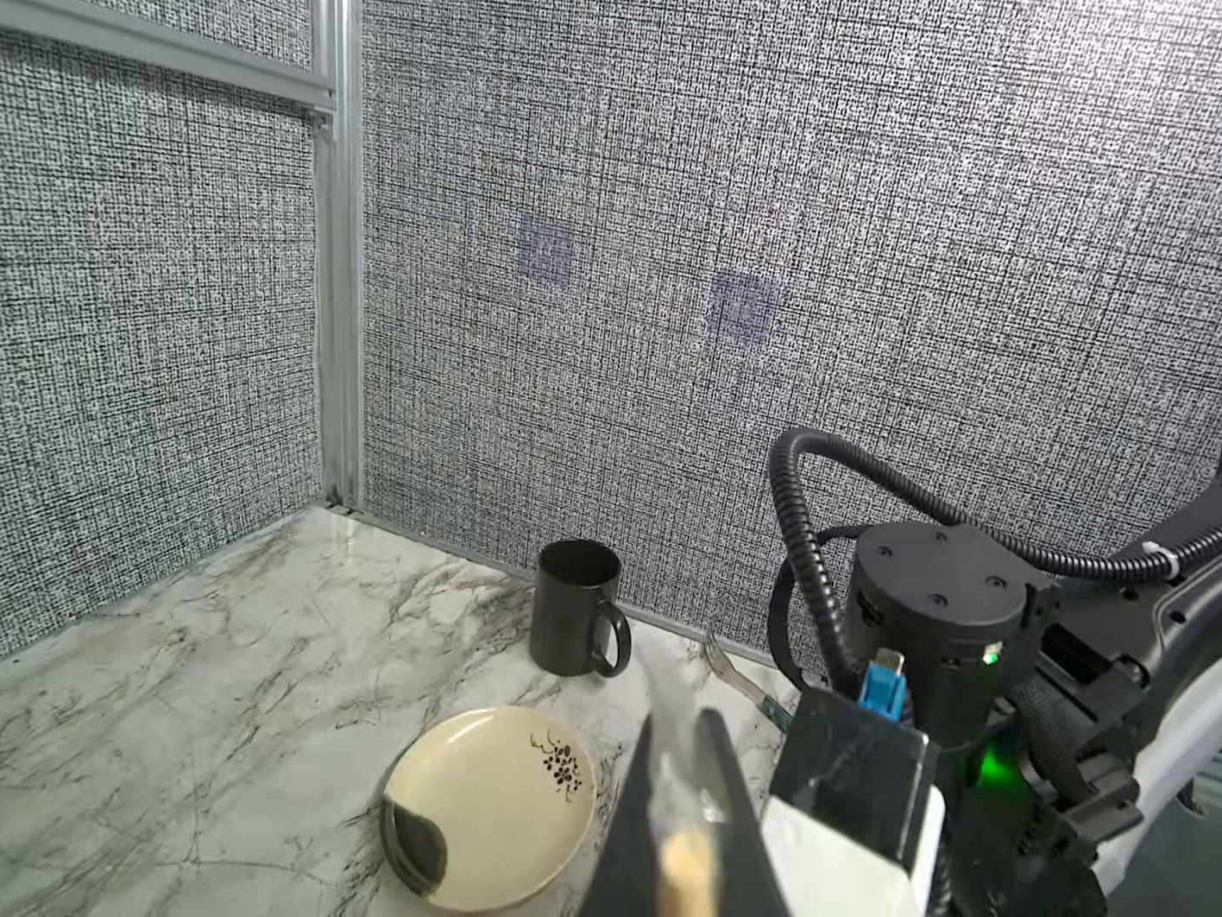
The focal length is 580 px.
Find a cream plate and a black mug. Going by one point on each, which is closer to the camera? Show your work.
Cream plate: pixel (493, 778), depth ≈ 43.8 cm
Black mug: pixel (579, 566), depth ≈ 58.3 cm
Compare the depths: 43.8 < 58.3
Answer: cream plate
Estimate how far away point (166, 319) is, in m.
0.555
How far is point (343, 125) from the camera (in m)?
0.665
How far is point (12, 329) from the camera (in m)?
0.455
